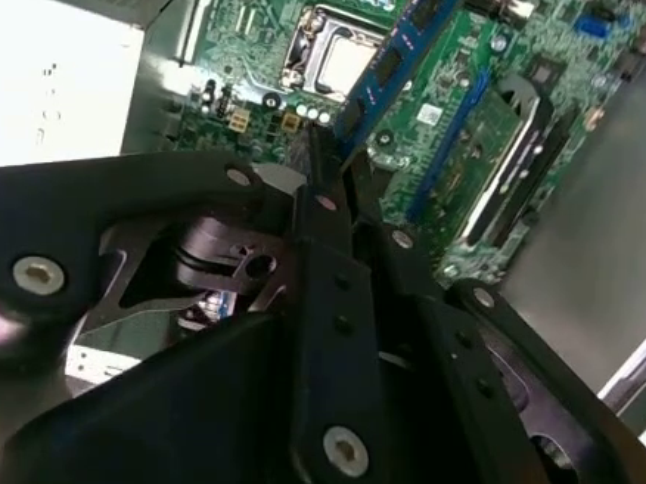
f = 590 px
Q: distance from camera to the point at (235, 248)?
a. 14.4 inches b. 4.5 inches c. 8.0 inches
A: b
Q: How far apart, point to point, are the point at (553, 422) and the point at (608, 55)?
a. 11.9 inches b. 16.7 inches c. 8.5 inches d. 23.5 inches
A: a
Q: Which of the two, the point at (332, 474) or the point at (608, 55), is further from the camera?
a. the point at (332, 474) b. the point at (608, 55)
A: b
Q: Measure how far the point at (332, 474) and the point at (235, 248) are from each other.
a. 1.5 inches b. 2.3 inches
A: b
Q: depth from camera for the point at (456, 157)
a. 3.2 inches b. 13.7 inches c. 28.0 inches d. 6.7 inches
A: b
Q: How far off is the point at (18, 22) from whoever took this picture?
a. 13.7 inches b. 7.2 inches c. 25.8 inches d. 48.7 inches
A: b
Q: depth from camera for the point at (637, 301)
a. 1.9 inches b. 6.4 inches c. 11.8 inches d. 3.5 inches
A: c
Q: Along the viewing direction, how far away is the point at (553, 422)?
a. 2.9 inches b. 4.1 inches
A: b
